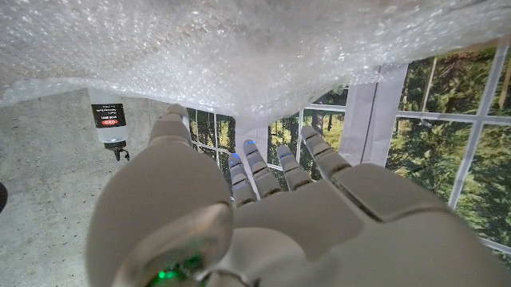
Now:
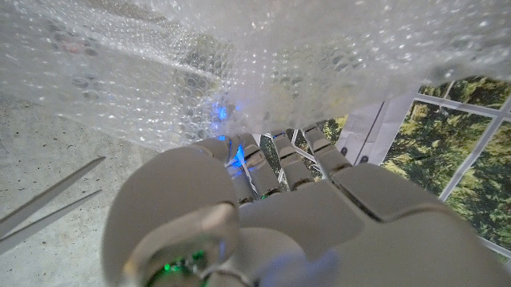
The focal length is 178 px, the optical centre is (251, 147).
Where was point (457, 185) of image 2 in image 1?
[462, 192]
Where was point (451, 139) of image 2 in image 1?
[441, 148]
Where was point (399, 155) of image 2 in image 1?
[396, 170]
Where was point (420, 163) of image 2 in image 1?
[418, 174]
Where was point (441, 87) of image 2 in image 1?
[417, 102]
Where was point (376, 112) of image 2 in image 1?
[365, 133]
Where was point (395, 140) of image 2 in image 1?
[389, 156]
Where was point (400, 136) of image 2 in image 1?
[392, 151]
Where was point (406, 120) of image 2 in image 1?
[394, 136]
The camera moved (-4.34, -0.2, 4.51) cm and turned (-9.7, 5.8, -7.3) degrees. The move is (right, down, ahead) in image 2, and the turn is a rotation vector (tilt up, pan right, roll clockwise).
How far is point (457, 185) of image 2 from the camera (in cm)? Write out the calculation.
Same point in image 1: (462, 192)
Lens distortion: small
Corrected for the turn = (462, 192) rotated by (9.7, -5.8, 7.3) degrees = (412, 180)
Disparity in x = 412 - 457 = -45 px
Pixels from centre = 412 - 251 = 161 px
Depth = (focal length × move right - pixels from centre × move ahead) / disparity = (178 × (-4.34) - 161 × 4.51) / (-45) = (-772.52 - 726.11) / (-45) = -1498.63 / (-45) = 33.3 cm
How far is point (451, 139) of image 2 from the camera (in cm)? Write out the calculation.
Same point in image 1: (441, 148)
Lens distortion: small
Corrected for the turn = (441, 148) rotated by (9.7, -5.8, 7.3) degrees = (407, 140)
Disparity in x = 407 - 451 = -44 px
Pixels from centre = 407 - 251 = 156 px
Depth = (focal length × move right - pixels from centre × move ahead) / disparity = (178 × (-4.34) - 156 × 4.51) / (-44) = (-772.52 - 703.56) / (-44) = -1476.08 / (-44) = 33.5 cm
